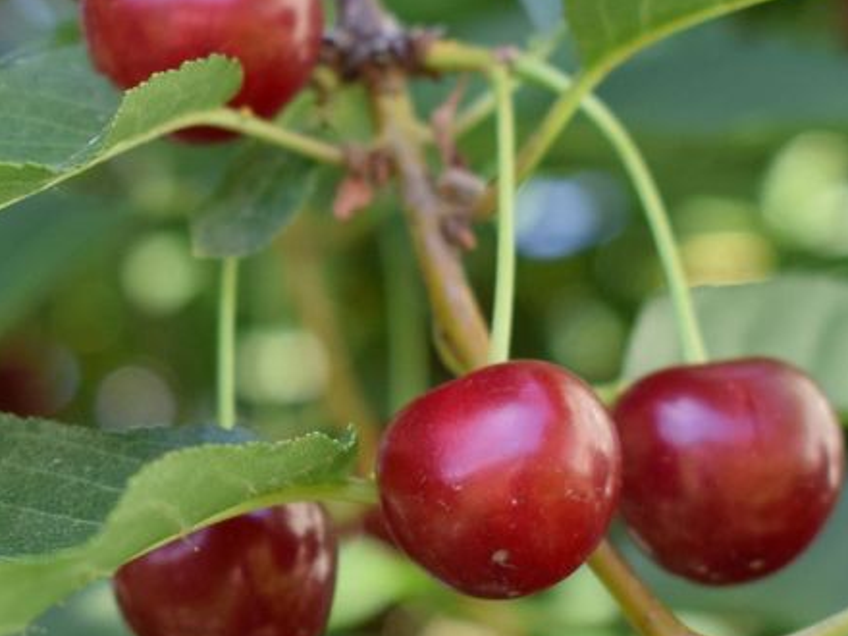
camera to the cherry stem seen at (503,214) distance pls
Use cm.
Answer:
In camera coordinates, the cherry stem seen at (503,214) has a depth of 28.3 cm.
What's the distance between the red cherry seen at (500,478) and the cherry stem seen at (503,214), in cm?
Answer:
Straight-line distance, the red cherry seen at (500,478) to the cherry stem seen at (503,214): 3.0 cm.
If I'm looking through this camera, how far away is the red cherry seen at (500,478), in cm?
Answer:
The red cherry seen at (500,478) has a depth from the camera of 26.4 cm.
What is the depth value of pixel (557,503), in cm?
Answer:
Seen from the camera, pixel (557,503) lies at a depth of 26.5 cm.
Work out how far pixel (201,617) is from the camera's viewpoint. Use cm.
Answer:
Pixel (201,617) appears at a camera distance of 28.3 cm.
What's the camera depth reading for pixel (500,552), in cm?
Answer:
The distance between the lens and pixel (500,552) is 26.6 cm.
